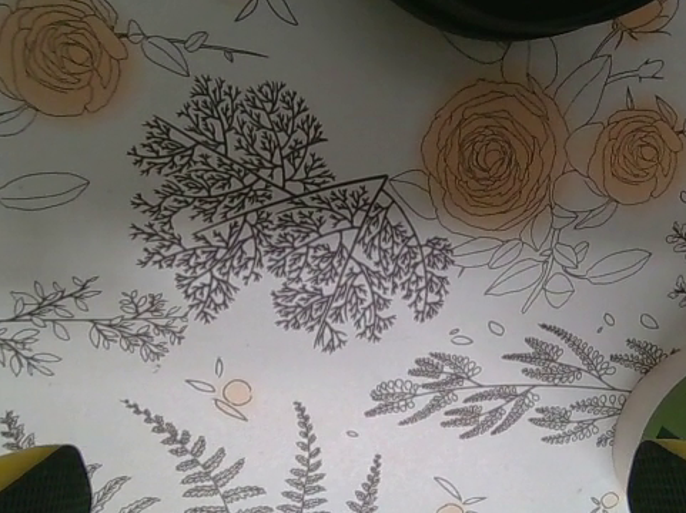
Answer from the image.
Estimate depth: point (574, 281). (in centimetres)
15.5
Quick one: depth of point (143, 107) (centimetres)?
13.0
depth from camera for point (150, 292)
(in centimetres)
13.7
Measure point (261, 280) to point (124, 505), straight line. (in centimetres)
7.1
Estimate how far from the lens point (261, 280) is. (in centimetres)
14.1
